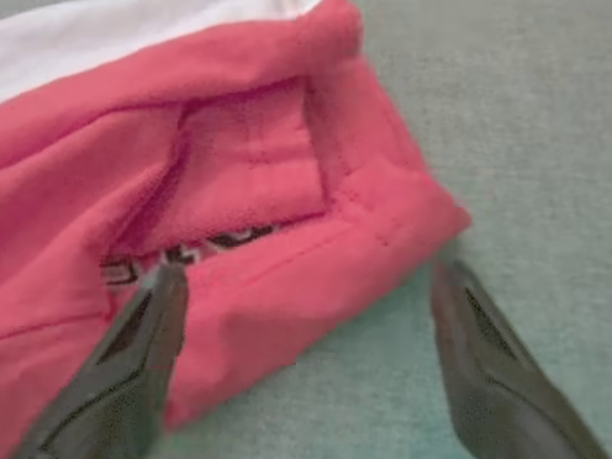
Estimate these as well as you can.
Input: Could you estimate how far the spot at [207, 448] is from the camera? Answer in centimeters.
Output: I'd say 14.0 centimeters.
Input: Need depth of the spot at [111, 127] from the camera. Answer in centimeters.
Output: Roughly 13.7 centimeters.
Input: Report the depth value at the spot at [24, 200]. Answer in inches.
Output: The depth is 5.3 inches.
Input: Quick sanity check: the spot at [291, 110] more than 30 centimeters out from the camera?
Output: no
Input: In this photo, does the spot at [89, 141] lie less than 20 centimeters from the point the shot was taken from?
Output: yes
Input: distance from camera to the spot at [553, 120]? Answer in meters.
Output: I'd estimate 0.186 meters.
